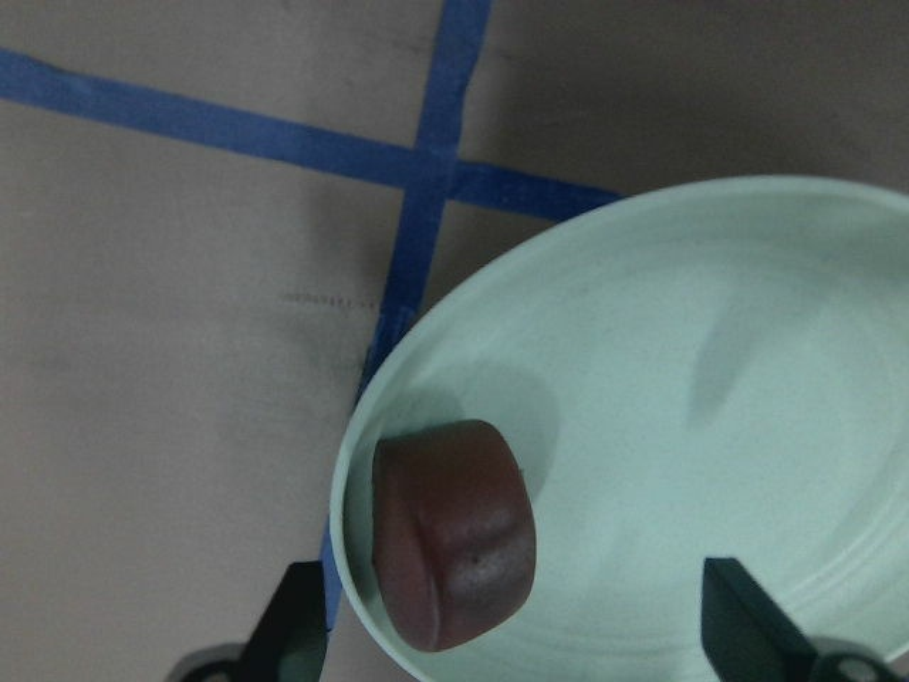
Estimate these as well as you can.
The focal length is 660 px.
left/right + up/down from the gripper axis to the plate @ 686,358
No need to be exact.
Right 2 inches; up 2 inches.
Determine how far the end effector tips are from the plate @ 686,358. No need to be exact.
3 inches.
